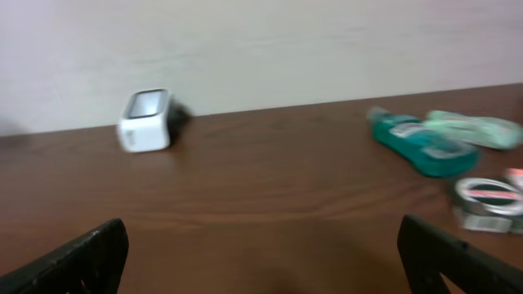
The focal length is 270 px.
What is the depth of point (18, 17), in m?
0.53
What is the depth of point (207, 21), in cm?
50.5
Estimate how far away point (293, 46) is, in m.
0.52
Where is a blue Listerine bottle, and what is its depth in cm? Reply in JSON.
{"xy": [442, 156], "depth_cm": 34.1}
